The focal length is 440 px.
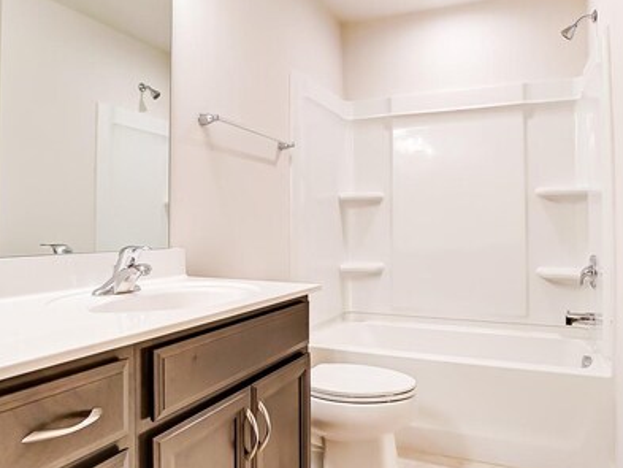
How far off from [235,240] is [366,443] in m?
1.00

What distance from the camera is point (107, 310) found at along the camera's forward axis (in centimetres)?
118

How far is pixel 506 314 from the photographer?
2653mm

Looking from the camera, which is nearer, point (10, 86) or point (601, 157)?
point (10, 86)

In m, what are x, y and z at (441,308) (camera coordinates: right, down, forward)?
(0.86, 0.49, 2.84)

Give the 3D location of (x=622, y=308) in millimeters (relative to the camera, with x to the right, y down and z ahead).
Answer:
(1194, 286, 1613)

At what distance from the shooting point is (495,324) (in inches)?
106

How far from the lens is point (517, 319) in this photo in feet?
8.61

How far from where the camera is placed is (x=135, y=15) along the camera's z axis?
1560 millimetres

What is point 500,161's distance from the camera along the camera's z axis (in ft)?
8.90

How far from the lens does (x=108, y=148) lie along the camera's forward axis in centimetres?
145

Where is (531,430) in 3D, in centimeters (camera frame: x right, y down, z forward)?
(100, 89, 192)

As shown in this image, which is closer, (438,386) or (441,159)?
(438,386)

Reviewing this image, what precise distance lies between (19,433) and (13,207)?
2.46 ft

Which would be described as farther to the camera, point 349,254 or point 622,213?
point 349,254

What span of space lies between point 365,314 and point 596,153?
170 cm

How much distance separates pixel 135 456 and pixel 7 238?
0.70 metres

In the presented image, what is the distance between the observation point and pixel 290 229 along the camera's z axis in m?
2.41

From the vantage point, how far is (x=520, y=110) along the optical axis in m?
2.67

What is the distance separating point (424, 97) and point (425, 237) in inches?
36.1

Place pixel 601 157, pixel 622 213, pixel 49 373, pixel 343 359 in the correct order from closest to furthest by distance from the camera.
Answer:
pixel 49 373, pixel 622 213, pixel 601 157, pixel 343 359

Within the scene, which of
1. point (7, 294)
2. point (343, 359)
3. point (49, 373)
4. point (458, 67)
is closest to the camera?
point (49, 373)

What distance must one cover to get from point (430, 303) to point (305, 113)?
1.44 m
